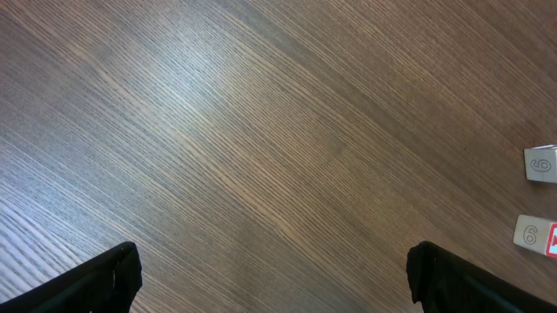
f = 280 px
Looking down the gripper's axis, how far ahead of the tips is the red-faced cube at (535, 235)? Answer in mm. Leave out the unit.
128
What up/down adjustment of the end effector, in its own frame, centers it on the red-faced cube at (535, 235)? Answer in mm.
down by 104
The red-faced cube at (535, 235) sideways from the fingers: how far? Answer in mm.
right by 234
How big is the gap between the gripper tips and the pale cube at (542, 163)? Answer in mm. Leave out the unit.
289
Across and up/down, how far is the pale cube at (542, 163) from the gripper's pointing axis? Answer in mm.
right by 239 and down by 44
